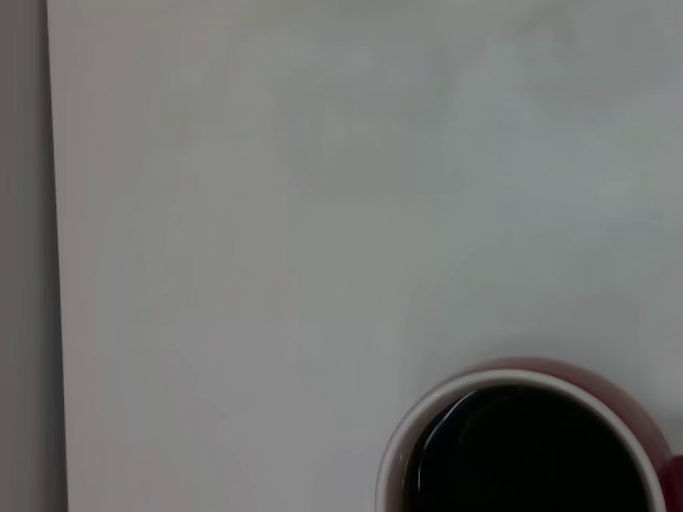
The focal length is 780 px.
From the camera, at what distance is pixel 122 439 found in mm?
352

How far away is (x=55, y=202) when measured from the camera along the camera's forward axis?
39.6 centimetres

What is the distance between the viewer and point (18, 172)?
0.380 metres

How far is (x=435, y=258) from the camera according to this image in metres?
0.319

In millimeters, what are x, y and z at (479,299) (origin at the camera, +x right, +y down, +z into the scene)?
(54, 17, 310)

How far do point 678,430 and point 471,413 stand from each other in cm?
7.6

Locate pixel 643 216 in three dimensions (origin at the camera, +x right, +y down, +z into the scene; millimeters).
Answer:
(112, -15, 296)

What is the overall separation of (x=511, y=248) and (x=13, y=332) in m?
0.226

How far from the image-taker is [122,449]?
13.82 inches

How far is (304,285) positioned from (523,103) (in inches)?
4.63

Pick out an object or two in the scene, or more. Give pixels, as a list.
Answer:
- cup (527, 488)

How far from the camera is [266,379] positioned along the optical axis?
334 mm

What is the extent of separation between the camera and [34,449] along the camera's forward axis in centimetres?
35.6

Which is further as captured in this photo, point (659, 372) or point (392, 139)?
point (392, 139)

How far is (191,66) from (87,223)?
9.2cm

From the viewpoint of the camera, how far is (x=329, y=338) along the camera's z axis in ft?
1.077

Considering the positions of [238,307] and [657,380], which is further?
[238,307]
